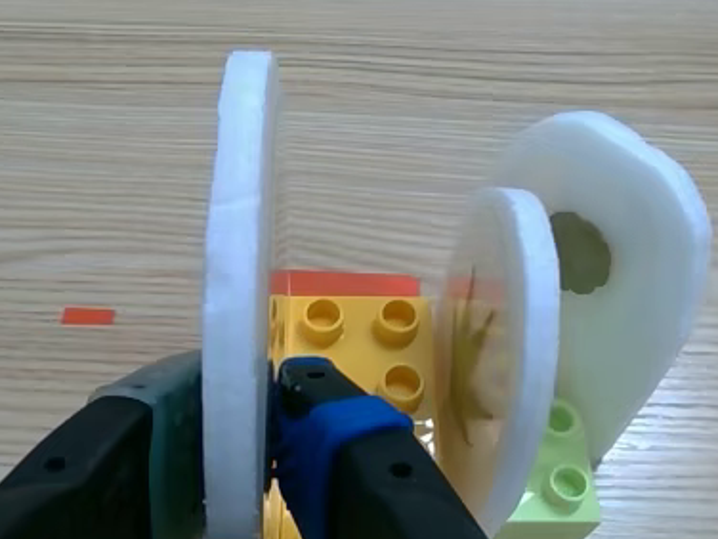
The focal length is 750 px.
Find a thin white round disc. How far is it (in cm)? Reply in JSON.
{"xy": [497, 306], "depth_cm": 13.6}
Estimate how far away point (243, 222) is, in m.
0.087
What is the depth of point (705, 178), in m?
0.253
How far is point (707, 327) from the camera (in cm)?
22.1
